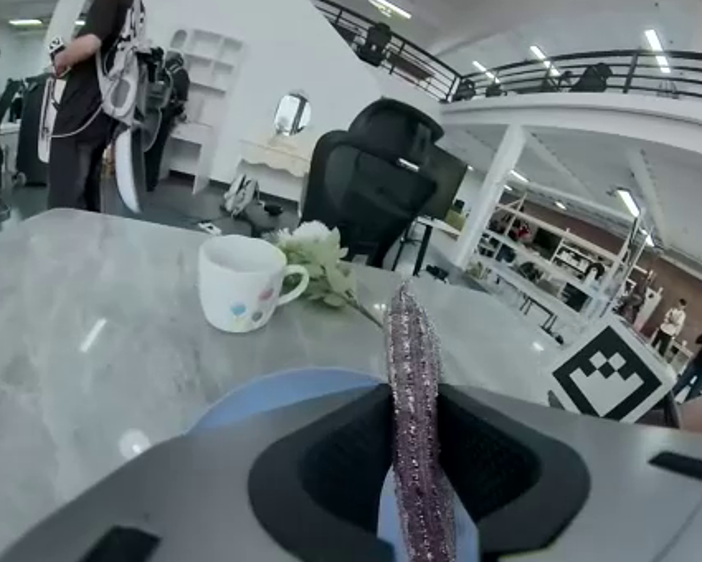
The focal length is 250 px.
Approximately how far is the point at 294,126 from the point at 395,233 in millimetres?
2857

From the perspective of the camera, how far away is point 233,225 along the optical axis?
7.924 ft

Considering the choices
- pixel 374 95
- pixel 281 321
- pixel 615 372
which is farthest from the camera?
pixel 374 95

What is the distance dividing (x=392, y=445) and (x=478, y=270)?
3.784 m

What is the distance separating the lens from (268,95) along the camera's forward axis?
2678 millimetres

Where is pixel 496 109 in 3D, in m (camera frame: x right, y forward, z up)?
(2.031, 2.762, 2.553)

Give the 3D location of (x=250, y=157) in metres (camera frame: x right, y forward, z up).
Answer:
(-1.301, 2.902, 1.481)

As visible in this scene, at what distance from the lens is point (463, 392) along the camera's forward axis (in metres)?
0.092

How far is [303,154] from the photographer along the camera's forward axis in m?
3.133

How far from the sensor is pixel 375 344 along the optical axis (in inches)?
14.04

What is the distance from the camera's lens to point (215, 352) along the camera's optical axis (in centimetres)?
26.8

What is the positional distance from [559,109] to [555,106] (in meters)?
0.060

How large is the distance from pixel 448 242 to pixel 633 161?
289.5 cm

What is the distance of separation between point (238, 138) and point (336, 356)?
3.445 meters

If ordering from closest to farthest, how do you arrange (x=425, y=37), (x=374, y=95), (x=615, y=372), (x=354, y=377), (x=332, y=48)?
1. (x=615, y=372)
2. (x=354, y=377)
3. (x=332, y=48)
4. (x=374, y=95)
5. (x=425, y=37)

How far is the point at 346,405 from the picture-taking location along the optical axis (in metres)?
0.088

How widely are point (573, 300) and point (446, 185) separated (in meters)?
2.534

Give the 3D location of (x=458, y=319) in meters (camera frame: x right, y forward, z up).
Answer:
(0.222, 0.490, -0.086)

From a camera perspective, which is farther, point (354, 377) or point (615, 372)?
point (354, 377)

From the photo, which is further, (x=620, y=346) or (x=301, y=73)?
(x=301, y=73)

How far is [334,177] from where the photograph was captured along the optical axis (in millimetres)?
695

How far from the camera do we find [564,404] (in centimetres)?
10.9
